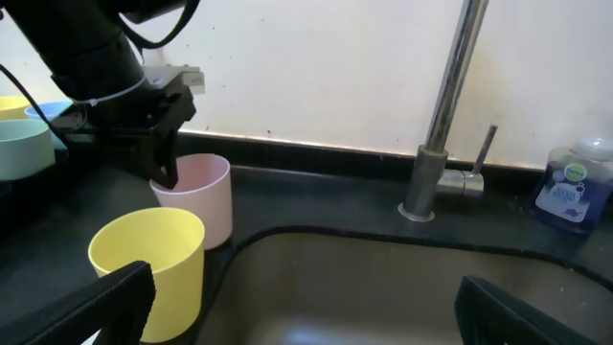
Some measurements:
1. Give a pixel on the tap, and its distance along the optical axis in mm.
(442, 125), 356 millimeters
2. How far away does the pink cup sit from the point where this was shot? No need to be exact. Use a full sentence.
The depth of the pink cup is 295 millimeters.
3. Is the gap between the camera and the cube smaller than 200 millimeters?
I can't spot any cube.
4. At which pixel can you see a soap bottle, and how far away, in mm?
(573, 187), 381 millimeters
